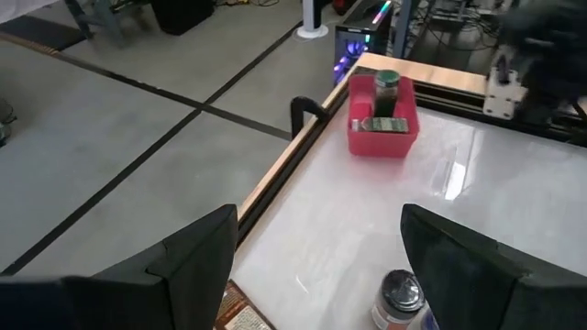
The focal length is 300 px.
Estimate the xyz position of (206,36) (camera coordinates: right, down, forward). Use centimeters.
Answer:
(-88.1, -130.6, 293.6)

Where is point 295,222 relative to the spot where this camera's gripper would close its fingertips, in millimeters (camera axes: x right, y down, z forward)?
(-10, 71, 378)

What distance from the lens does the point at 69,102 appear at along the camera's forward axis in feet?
7.686

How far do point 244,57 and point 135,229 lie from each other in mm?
1729

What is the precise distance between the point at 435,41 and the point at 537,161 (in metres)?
1.923

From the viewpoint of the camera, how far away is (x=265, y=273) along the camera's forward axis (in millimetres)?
435

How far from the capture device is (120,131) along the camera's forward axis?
2055mm

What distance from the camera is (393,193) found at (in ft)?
1.681

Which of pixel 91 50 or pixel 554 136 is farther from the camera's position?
pixel 91 50

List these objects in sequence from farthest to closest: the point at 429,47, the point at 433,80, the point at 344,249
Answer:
the point at 429,47, the point at 433,80, the point at 344,249

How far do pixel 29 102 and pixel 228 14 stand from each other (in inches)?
80.12

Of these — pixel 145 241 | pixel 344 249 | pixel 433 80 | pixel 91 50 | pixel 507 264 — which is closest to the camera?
pixel 507 264

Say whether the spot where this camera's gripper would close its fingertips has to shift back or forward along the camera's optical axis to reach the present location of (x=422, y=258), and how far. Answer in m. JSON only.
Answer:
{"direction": "back", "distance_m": 0.018}

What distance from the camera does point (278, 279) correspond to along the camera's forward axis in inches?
16.86

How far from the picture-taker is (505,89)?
2.120ft

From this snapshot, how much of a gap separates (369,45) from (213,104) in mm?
1158

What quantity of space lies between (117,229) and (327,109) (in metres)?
1.394

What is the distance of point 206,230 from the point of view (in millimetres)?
81

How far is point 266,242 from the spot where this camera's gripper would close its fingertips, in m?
0.376

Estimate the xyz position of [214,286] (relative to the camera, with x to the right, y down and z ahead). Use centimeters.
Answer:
(-2.3, 3.4, 8.4)

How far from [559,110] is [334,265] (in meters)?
0.550

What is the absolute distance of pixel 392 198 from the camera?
506 mm

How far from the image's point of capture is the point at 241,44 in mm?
2769

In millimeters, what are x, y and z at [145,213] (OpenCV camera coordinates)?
(-802, 244, 1579)

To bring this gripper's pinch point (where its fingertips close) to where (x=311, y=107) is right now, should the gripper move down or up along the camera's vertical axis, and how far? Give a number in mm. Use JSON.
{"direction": "up", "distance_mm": 146}

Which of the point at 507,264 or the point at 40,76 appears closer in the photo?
the point at 507,264

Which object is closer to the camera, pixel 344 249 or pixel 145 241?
pixel 344 249
